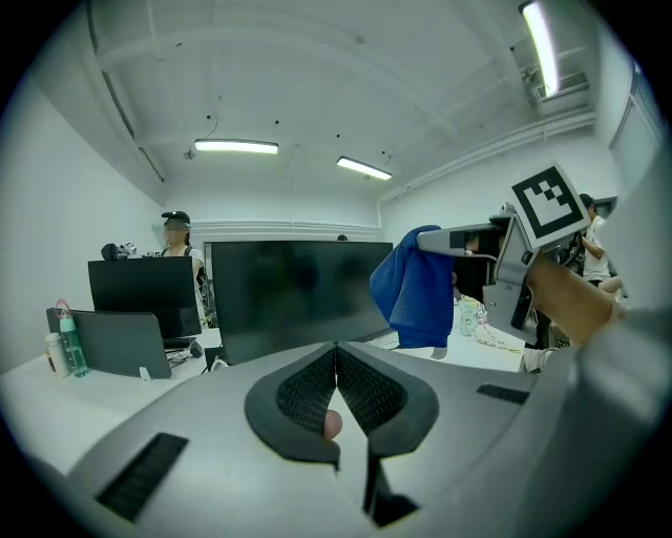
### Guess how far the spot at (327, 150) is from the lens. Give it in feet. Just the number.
8.5

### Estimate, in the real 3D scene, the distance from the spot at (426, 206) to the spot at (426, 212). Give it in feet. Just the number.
0.5

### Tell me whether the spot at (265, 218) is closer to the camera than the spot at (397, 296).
nope

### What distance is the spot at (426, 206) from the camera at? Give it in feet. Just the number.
9.8

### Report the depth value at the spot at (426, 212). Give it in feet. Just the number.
9.9

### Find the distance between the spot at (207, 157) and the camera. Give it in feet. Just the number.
6.9

